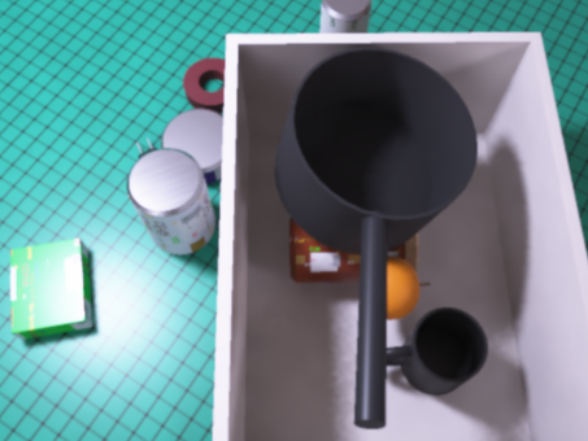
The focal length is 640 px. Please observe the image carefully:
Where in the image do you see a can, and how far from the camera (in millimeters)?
(171, 200), 608 millimeters

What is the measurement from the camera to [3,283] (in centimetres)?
69.1

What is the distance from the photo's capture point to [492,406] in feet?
2.08

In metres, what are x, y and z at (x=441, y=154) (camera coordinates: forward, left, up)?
(0.631, -0.146, 0.065)

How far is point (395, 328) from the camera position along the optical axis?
666 mm

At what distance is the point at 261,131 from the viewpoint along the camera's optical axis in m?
0.75

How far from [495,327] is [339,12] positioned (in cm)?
36.7

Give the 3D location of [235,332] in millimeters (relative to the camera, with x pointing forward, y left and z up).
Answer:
(541, 49, -95)

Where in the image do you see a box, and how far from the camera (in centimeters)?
[49,288], 66.0 centimeters

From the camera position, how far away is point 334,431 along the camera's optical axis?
0.62m

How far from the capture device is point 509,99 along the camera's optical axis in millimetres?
671

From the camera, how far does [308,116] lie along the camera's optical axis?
2.143 feet

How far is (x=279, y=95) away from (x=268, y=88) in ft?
0.06

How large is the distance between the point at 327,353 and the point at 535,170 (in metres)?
0.27

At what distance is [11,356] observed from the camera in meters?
0.66

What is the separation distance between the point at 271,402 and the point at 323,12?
0.41m
